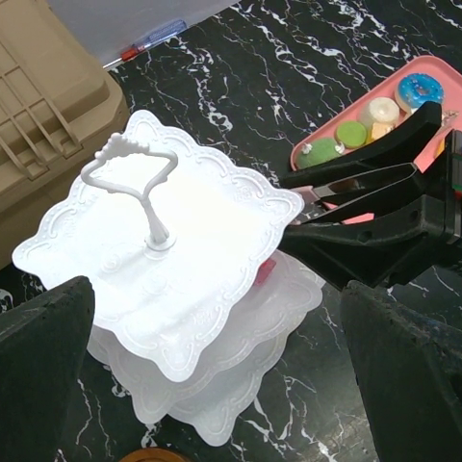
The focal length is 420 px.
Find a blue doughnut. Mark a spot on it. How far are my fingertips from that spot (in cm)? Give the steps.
Where the fingertips would meet: pixel (215, 284), depth ≈ 14.9 cm
Blue doughnut: pixel (418, 87), depth ≈ 59.8 cm
Forward = object depth − fingertip depth = 59.8 − 14.9 = 44.9 cm
Right of the fingertips ≈ 28.6 cm
Down from the fingertips ≈ -23.2 cm
Straight-line distance = √(forward² + right² + down²) = √(44.9² + 28.6² + (-23.2)²) = 58.1 cm
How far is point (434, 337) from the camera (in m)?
0.091
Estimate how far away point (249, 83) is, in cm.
64.3
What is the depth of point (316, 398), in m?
0.489
